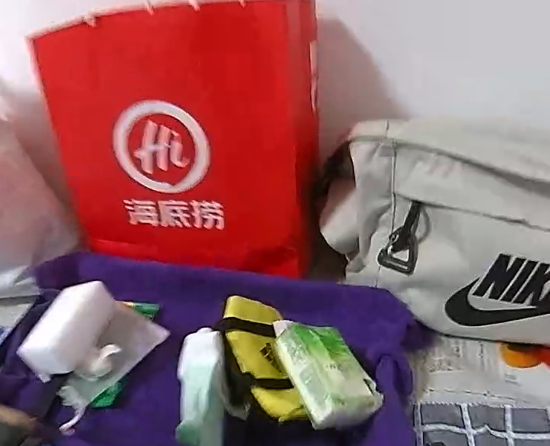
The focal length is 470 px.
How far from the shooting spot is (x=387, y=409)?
305 millimetres

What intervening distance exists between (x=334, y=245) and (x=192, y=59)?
207 millimetres

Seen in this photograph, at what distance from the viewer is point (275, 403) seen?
29.2 cm

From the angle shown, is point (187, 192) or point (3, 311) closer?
point (187, 192)

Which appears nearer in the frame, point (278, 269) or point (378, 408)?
point (378, 408)

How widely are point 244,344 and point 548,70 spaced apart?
0.406 m

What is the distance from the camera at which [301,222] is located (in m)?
0.428

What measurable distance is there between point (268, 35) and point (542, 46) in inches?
11.25

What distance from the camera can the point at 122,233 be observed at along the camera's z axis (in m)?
0.459

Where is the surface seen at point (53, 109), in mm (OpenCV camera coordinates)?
(-200, -114, 397)

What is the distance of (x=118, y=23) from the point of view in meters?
0.348

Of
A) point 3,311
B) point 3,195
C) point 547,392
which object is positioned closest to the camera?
point 547,392

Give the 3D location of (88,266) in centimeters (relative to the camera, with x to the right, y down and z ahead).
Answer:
(-19.4, 4.1, 46.4)

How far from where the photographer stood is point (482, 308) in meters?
0.377

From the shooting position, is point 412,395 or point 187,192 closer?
point 412,395

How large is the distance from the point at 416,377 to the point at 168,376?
0.689ft

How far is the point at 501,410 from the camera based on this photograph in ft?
1.086

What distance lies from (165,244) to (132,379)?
0.454ft

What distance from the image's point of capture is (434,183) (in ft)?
1.217

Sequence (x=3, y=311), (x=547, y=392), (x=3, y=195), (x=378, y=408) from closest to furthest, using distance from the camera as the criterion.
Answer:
(x=378, y=408) → (x=547, y=392) → (x=3, y=195) → (x=3, y=311)

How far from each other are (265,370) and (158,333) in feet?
0.391

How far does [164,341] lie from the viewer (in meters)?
0.402

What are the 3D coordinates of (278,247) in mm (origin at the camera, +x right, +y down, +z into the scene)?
(3, 22, 427)
